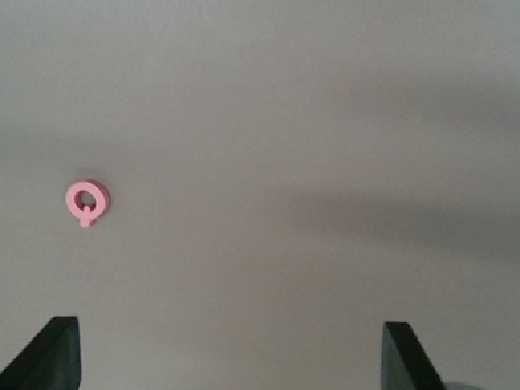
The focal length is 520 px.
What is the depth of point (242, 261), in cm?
41.8
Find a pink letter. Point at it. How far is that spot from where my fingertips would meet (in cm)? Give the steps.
Where the fingertips would meet: pixel (231, 346), depth: about 16.4 cm
Pink letter: pixel (85, 200), depth: about 41.7 cm
Ahead = object depth - fingertip depth = 41.7 - 16.4 = 25.3 cm
Right of the fingertips: about -13.5 cm
Down from the fingertips: about -2.2 cm
Total distance = sqrt(ahead^2 + right^2 + down^2) = sqrt(25.3^2 + (-13.5)^2 + (-2.2)^2) = 28.8 cm
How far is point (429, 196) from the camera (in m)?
0.39
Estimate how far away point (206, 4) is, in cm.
36.8
